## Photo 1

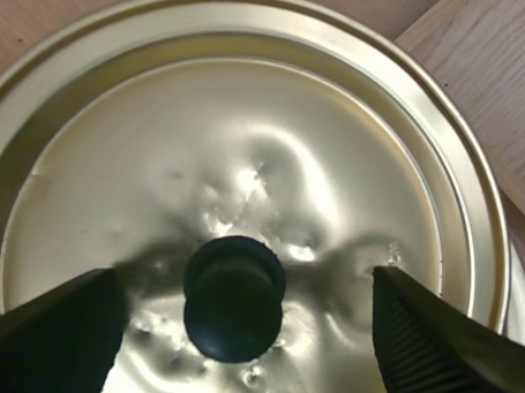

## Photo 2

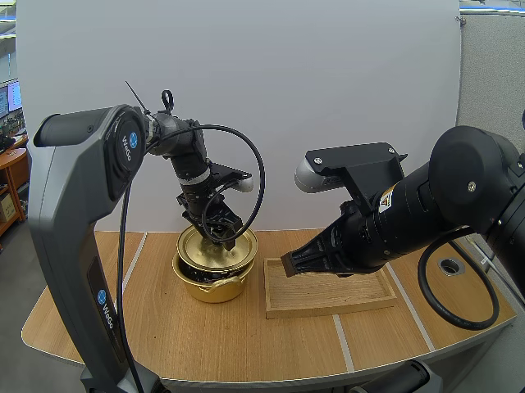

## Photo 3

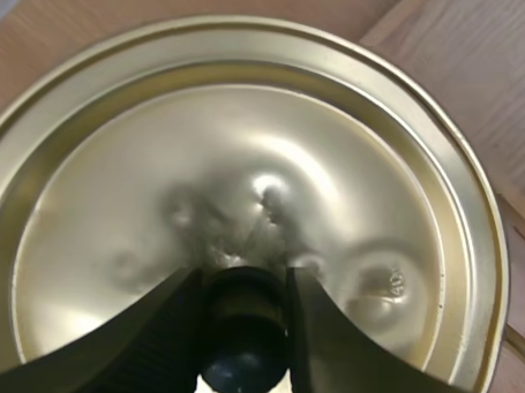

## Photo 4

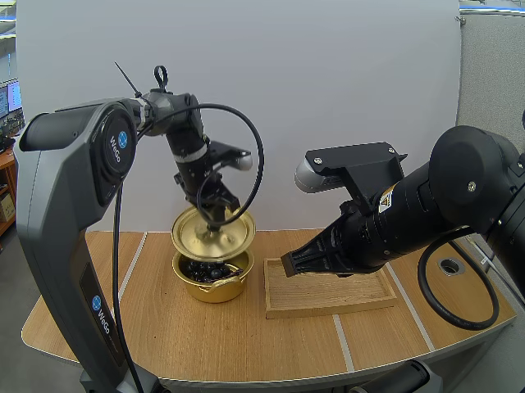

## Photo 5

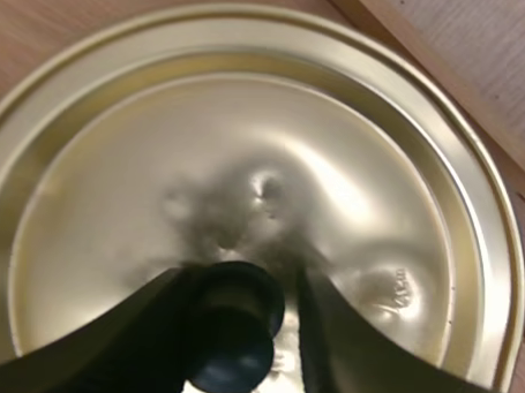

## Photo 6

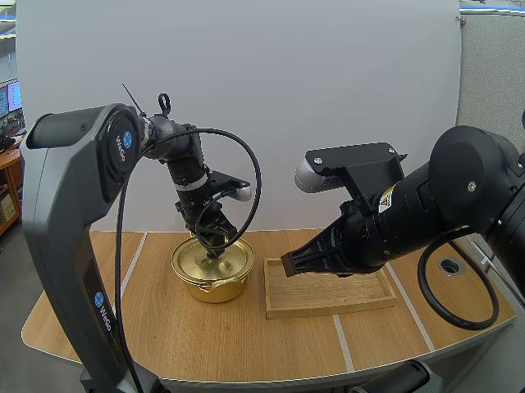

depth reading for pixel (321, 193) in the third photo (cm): 12.3
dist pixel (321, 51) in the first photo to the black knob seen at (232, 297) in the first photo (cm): 7.3
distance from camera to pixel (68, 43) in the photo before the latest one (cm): 19.2
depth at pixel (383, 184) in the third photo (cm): 12.3
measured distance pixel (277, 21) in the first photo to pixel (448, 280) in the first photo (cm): 9.7
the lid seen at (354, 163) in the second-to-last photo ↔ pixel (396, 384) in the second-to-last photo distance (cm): 7.9
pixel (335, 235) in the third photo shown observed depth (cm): 12.5
